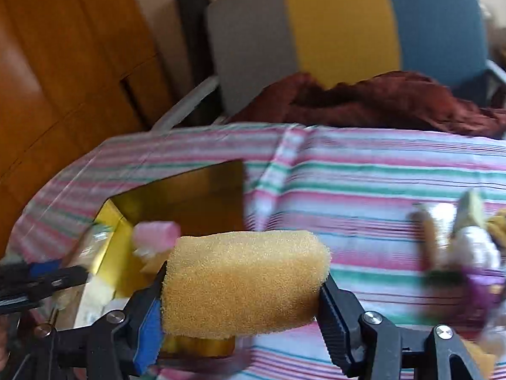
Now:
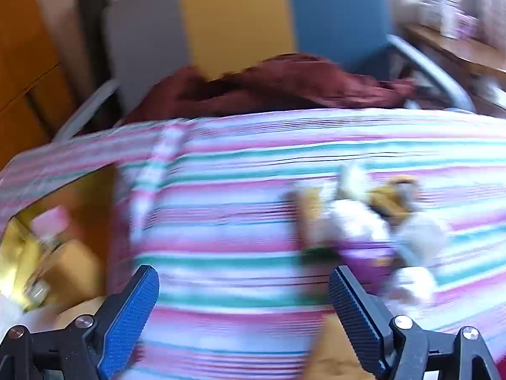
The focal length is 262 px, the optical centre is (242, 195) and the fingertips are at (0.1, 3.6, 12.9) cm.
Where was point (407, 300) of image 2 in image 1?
out of view
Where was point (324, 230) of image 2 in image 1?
[450, 254]
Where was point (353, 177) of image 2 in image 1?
[476, 206]
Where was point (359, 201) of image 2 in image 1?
[483, 229]
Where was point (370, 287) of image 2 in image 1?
[483, 312]
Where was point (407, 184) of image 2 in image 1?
out of view
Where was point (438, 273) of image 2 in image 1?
out of view
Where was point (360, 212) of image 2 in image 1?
[485, 240]
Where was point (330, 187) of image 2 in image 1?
[451, 212]
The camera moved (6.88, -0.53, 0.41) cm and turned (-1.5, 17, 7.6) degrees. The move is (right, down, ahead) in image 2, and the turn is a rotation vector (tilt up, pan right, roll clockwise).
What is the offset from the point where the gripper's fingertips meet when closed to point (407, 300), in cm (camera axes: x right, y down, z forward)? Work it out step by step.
In image 1: out of view, so can't triangulate
Estimated depth ≈ 18.0 cm
Right of the camera ≈ 14.2 cm
Down from the camera ≈ 9.1 cm
From the fingertips = (right, down, depth) − fingertips = (14.2, 9.1, 18.0) − (0.1, 3.6, 12.9) = (14.1, 5.5, 5.1) cm
Between the fingers? no
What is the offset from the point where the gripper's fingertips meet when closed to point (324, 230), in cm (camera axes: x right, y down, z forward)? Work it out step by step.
In image 1: (450, 254)
Lens distortion: too large to triangulate
Estimated depth ≈ 26.6 cm
Right of the camera ≈ 8.7 cm
Down from the camera ≈ 3.7 cm
From the fingertips = (right, down, depth) − fingertips = (8.7, 3.7, 26.6) − (0.1, 3.6, 12.9) = (8.6, 0.1, 13.7) cm
Between the fingers? no
